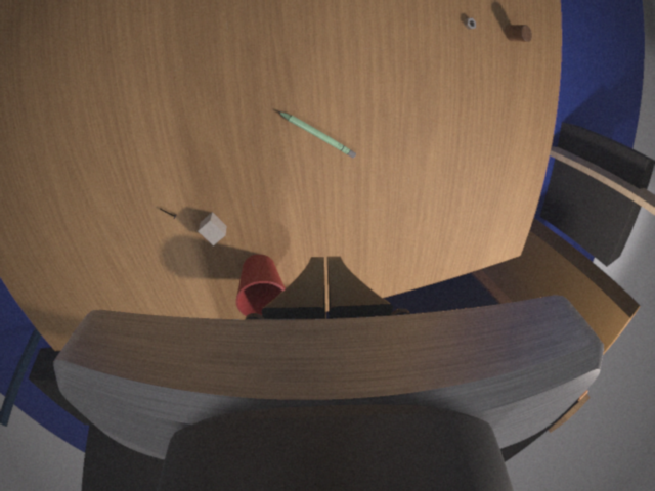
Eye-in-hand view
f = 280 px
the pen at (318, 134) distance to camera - 32.4 cm
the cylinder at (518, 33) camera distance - 26.7 cm
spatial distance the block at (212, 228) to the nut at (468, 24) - 46.1 cm
